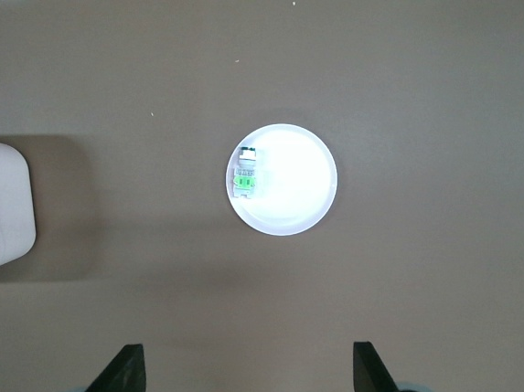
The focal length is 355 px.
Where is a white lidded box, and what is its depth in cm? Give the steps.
Position in the image: (5, 206)
Edges: (7, 145), (7, 262)
Span in pixels = 262 - 145 = 117 px
Physical span: about 18.6 cm
Distance from the camera = focal length * physical span / span in pixels = 355 * 18.6 / 117 = 56.4 cm
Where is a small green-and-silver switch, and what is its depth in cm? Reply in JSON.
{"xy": [245, 175], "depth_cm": 57.5}
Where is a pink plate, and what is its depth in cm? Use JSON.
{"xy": [298, 196], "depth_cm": 60.1}
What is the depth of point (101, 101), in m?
0.590
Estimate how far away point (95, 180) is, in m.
0.607
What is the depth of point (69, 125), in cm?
59.6
